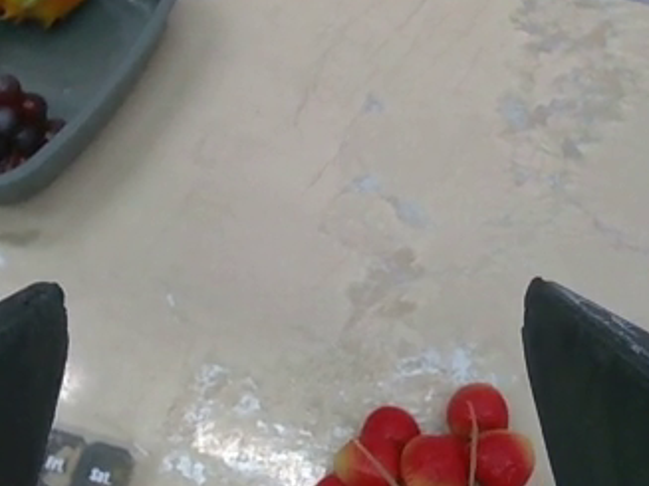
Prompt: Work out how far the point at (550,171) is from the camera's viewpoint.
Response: Close to 0.591 meters.

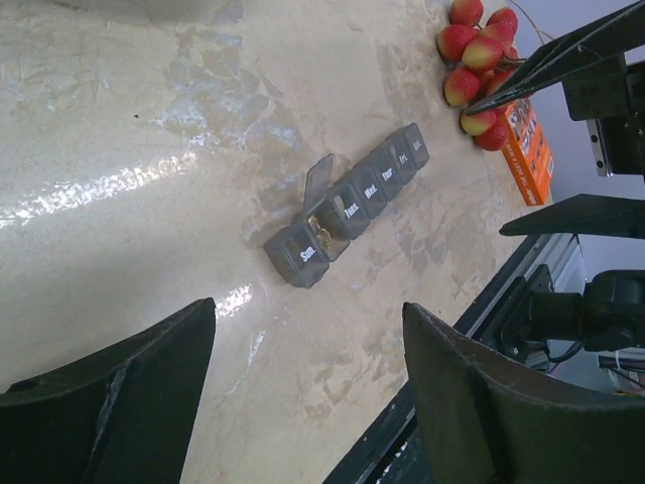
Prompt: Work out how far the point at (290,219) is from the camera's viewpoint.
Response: Close to 0.284 meters.

